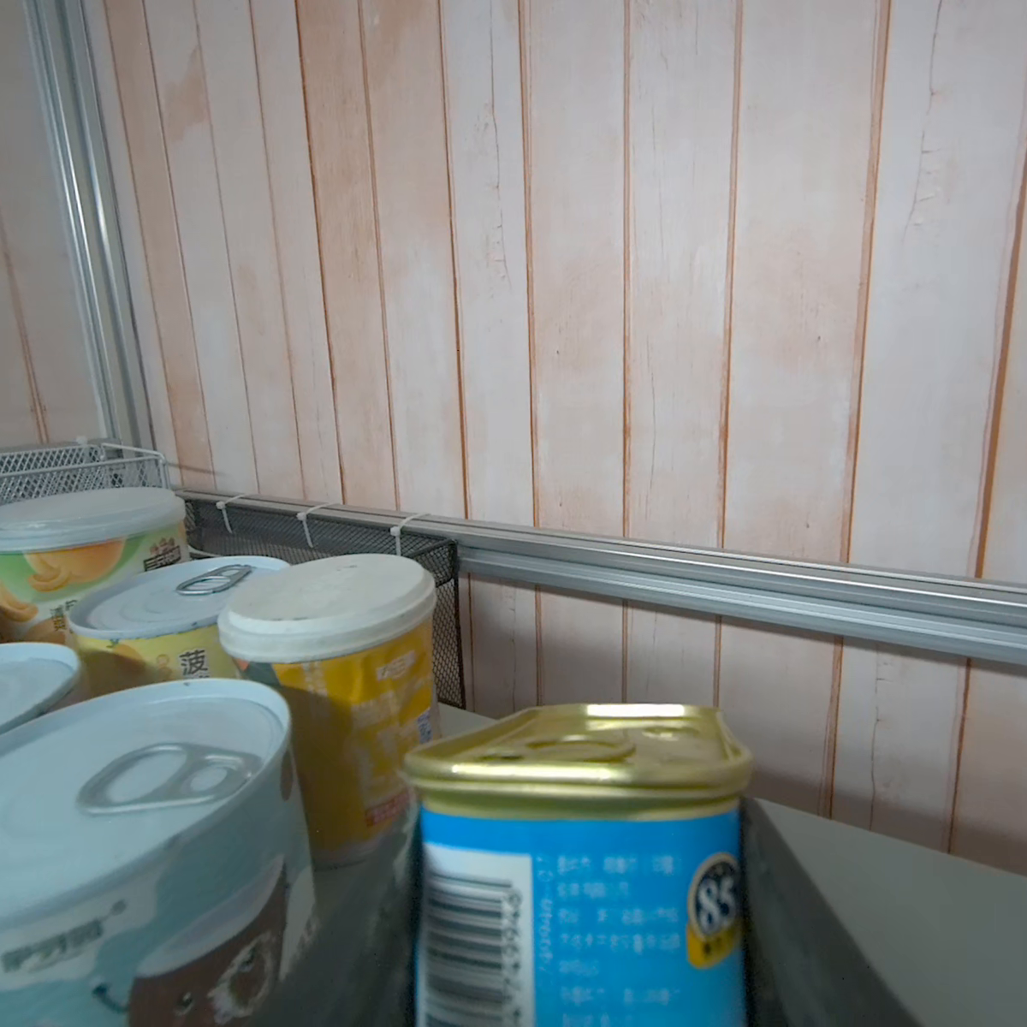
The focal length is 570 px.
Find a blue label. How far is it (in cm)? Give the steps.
Pixel: (579, 917)
Edge pixels: (422, 918), (742, 918)
Span in the image = 742 − 422 = 320 px
Actual span ≈ 4.1 cm
Distance = focal length × actual span / span in the image = 570 × 4.1 / 320 = 7.3 cm
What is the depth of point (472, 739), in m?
0.08
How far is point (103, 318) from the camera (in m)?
0.58
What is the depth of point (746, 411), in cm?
35.7
